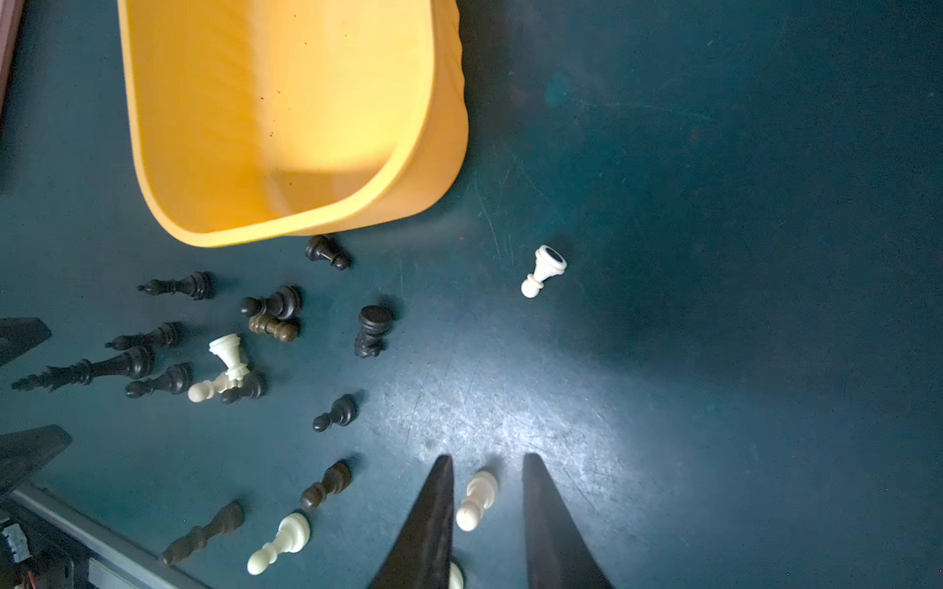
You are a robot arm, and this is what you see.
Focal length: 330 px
EE-frame delta to the cream pawn = 0.0 cm left / 7.5 cm down / 4.2 cm forward.
